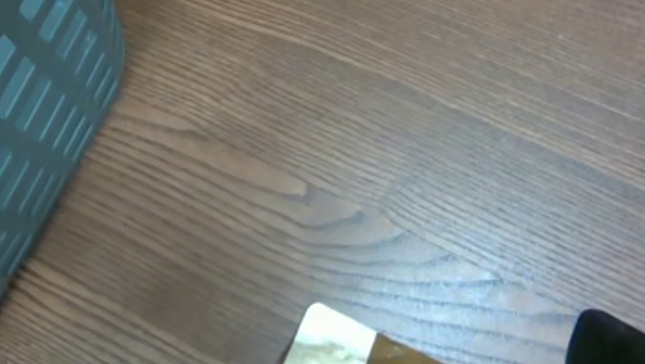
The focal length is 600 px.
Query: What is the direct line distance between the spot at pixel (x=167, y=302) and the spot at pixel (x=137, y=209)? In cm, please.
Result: About 6.2 centimeters
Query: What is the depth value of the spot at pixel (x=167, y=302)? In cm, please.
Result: About 37.1 centimeters
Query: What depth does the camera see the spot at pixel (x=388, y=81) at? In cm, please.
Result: About 41.0 centimeters
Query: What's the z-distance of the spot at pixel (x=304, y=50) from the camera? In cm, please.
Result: About 40.8 centimeters
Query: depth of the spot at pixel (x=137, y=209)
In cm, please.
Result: About 37.9 centimeters
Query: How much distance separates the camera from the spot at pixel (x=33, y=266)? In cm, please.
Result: About 36.6 centimeters
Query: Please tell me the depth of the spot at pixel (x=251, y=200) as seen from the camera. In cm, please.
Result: About 38.7 centimeters
